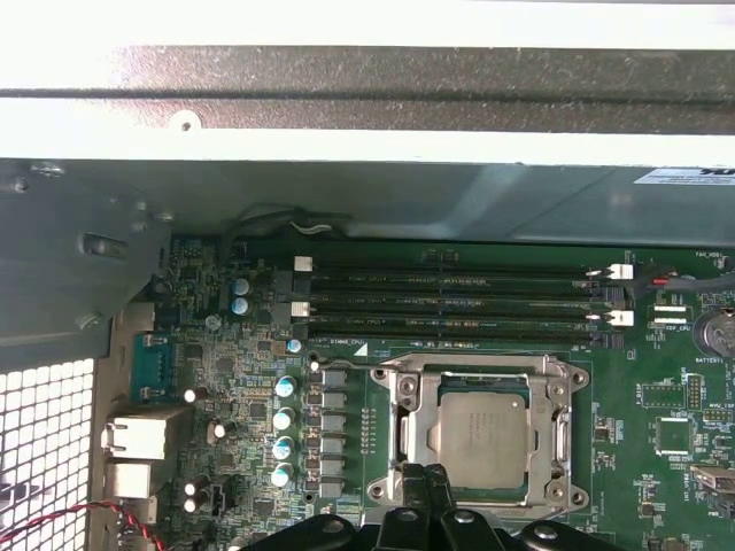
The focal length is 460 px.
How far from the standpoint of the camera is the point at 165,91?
73 mm

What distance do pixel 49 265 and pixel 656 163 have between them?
0.466 feet

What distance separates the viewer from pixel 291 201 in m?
0.17

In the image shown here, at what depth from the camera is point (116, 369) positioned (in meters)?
0.20

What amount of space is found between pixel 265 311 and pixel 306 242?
0.125 feet

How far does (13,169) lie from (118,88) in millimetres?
52

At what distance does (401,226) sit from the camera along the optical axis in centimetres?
20.5

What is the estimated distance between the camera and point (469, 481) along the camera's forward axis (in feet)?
0.67

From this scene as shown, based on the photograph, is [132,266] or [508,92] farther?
[132,266]

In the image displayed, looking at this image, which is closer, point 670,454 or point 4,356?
point 4,356

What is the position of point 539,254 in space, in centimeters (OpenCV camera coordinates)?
(8.1, -1.2, 21.7)

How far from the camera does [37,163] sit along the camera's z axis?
0.11 m

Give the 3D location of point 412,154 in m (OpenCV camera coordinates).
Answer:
(0.007, -0.020, 0.072)

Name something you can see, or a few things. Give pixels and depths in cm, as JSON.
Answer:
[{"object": "green motherboard", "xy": [667, 390], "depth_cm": 21.3}, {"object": "cpu cover", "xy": [459, 370], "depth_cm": 21.4}, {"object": "case wall", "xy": [346, 126], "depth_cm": 7.2}]

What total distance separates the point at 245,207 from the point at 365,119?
0.344 feet

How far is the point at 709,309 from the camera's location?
0.706 feet

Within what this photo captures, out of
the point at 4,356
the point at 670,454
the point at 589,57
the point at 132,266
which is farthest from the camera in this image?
the point at 670,454

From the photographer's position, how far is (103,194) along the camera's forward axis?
5.46 inches
